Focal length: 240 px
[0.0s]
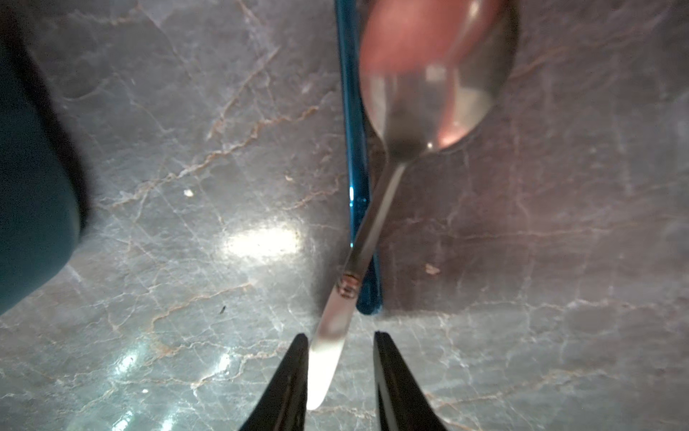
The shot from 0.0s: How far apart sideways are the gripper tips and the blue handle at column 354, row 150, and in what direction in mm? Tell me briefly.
Approximately 4 mm right.
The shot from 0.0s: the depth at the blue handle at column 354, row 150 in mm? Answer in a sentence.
I'd estimate 78 mm.
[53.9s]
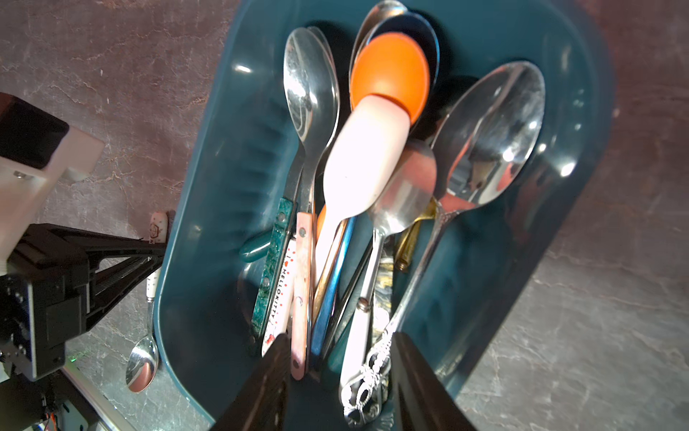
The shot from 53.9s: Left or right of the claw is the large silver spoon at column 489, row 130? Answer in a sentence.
It's right for the large silver spoon at column 489, row 130.
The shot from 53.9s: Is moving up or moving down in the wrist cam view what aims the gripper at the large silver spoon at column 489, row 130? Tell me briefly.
Up.
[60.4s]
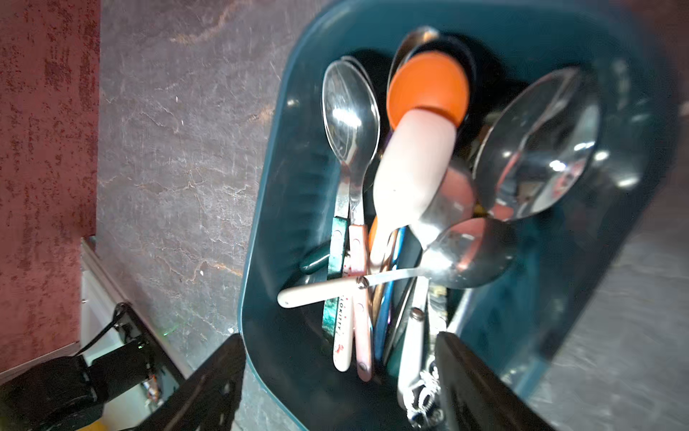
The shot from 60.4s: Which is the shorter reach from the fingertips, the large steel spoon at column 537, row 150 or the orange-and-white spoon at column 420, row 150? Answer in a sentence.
Closest is the orange-and-white spoon.
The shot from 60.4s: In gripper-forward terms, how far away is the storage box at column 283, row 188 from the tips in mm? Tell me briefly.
Estimated 104 mm.
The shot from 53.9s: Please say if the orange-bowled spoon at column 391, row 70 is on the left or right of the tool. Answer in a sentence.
That's right.
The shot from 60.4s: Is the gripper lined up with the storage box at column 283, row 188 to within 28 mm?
no
